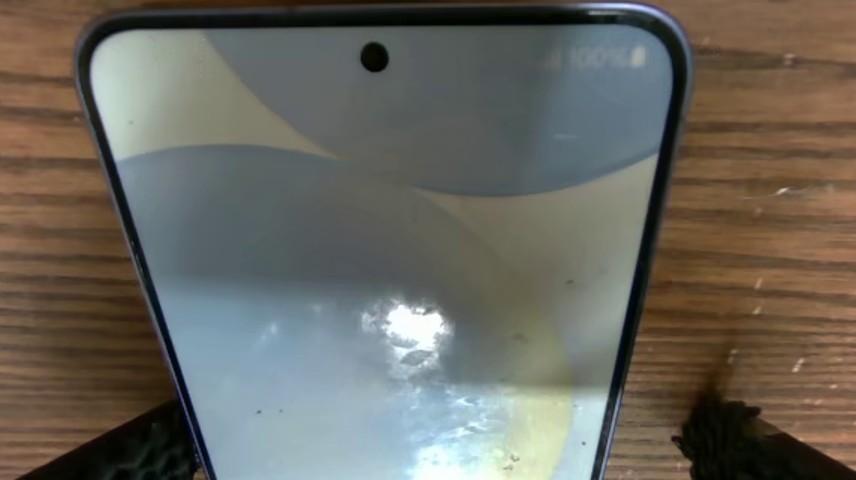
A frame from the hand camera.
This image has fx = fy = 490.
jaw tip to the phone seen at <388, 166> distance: 5.5 centimeters
